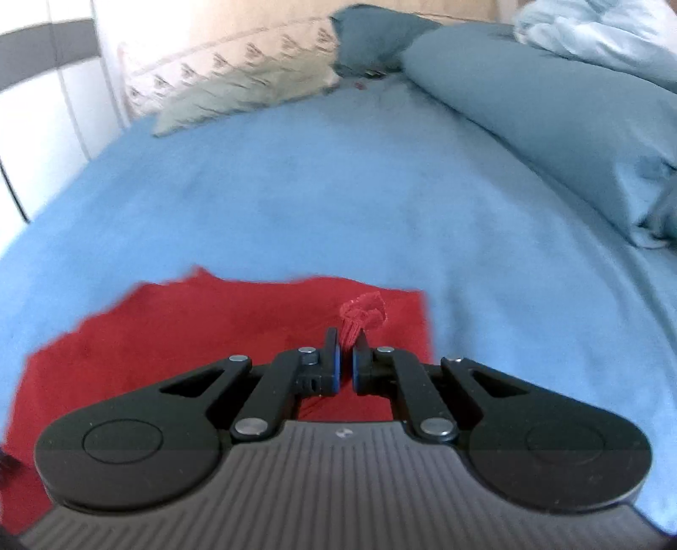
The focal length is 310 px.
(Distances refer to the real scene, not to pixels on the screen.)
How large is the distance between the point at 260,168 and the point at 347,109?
0.369 meters

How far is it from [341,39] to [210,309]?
1.194 meters

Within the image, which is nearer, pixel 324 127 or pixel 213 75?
pixel 324 127

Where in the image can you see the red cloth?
(363, 311)

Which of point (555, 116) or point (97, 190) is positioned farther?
point (97, 190)

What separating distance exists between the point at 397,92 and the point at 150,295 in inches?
32.99

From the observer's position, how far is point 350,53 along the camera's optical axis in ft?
3.236

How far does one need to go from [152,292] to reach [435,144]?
486 millimetres

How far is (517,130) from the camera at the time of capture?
1.280 ft

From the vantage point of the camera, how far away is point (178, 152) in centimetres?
68.7

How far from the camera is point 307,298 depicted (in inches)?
9.54

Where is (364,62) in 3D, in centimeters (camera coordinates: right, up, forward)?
(7.4, 75.7, 97.5)

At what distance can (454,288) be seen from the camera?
0.847 ft

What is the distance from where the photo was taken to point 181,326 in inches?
9.86

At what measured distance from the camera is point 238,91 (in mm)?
817

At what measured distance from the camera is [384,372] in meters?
0.094

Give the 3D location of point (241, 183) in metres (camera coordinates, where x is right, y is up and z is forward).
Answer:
(-0.164, 0.137, 0.474)

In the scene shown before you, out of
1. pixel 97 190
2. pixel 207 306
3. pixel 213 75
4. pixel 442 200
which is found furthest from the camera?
pixel 213 75
